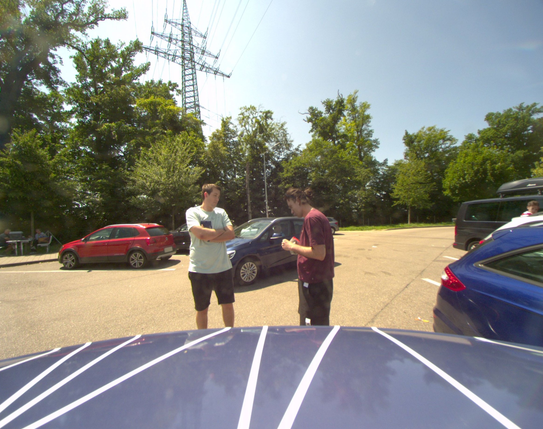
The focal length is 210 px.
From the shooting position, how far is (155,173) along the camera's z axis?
1576 centimetres

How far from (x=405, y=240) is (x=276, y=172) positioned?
61.7ft

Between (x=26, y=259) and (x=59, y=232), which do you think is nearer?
(x=26, y=259)

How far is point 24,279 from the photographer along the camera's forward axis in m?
6.29

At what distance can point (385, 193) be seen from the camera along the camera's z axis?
119ft

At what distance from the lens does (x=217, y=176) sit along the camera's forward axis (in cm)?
2488

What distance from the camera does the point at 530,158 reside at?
49311 millimetres

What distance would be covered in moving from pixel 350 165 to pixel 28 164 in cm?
3303

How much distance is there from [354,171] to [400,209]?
11359 mm

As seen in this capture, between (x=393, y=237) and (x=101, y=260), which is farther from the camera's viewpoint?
(x=393, y=237)

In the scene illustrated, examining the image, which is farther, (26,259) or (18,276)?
(26,259)

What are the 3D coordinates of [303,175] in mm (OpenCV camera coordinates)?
(4547, -5550, 30599)

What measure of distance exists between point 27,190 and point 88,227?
30.5 ft

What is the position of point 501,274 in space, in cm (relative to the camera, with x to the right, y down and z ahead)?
(162, 43, 152)

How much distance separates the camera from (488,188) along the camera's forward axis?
24068mm

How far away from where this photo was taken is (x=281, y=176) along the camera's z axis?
88.3ft

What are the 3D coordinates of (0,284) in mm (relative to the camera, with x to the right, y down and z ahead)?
(-7832, 2021, 5846)

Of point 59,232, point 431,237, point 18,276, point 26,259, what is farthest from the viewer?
point 59,232

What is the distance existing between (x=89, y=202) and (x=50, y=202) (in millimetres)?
5914

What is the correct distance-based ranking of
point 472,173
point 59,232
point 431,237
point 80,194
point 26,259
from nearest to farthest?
point 26,259 → point 431,237 → point 59,232 → point 80,194 → point 472,173

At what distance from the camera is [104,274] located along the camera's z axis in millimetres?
6755

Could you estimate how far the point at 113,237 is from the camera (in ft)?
22.4

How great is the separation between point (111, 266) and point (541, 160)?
26.1 metres
